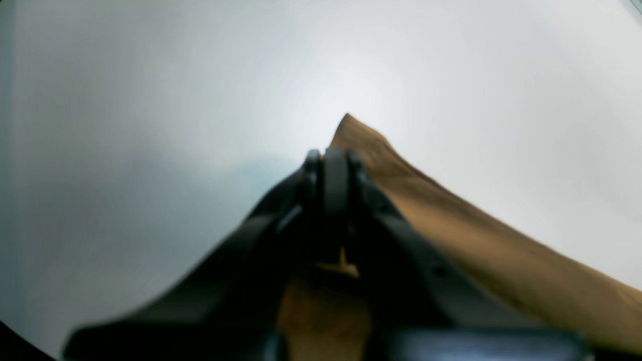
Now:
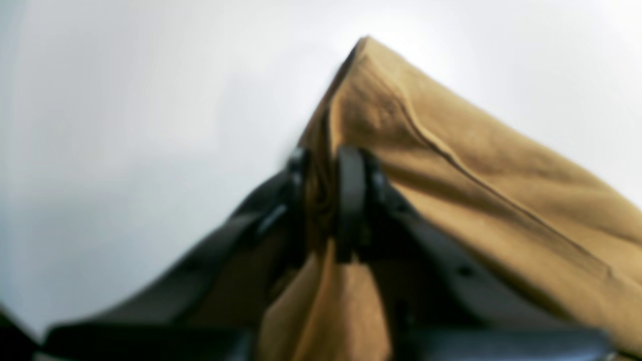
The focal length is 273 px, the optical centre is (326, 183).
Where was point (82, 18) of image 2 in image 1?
[65, 170]
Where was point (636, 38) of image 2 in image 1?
[439, 117]
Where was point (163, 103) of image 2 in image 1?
[118, 214]
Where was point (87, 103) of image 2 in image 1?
[70, 221]
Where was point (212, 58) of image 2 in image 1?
[147, 182]
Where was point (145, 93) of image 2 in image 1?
[106, 209]
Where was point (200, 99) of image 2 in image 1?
[141, 208]
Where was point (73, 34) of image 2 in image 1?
[60, 180]
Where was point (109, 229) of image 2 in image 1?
[86, 298]
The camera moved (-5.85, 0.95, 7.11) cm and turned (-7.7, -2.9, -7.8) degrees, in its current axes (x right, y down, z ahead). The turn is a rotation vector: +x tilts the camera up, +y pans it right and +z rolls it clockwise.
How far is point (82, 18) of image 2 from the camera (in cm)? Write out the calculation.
In image 1: (65, 170)
Lens distortion: small
With the camera's turn undone = (65, 170) rotated by (7.7, 2.9, 7.8) degrees = (91, 100)
Parallax in y = 100 − 18 = 82 px
Pixels from centre = 100 − 183 = -83 px
Depth = (focal length × move down − pixels from centre × move ahead) ÷ parallax = (273 × 0.95 − (-83) × 7.11) ÷ 82 = (259.35 − (-590.13)) ÷ 82 = 849.48 ÷ 82 = 10.4 cm
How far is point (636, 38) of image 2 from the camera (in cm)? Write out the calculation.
In image 1: (439, 117)
Lens distortion: too large to triangulate
Depth by eye ≈ 15.0 cm
